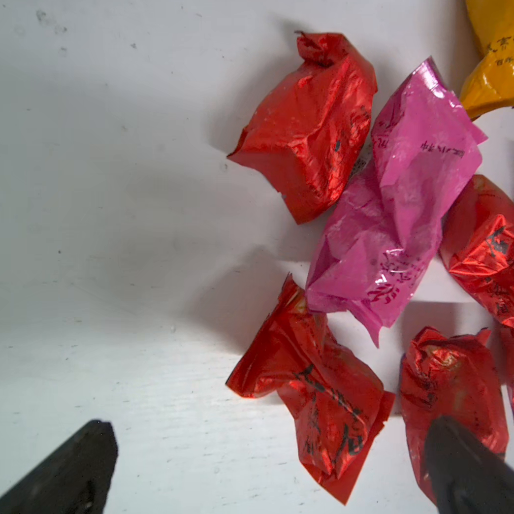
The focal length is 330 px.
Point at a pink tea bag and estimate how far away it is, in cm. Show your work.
Pixel: (382, 236)
Edge pixels: (343, 310), (452, 92)
Span in the image = sqrt((452 - 343)**2 + (310 - 92)**2) = 244 px
Physical span ~ 11.4 cm
Depth = focal length * physical span / span in the image = 330 * 11.4 / 244 = 15.4 cm
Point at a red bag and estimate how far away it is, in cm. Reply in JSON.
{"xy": [303, 136], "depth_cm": 14.1}
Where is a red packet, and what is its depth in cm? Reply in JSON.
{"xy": [451, 384], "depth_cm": 17.8}
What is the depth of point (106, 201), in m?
0.147
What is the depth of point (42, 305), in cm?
14.0
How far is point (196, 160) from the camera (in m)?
0.158
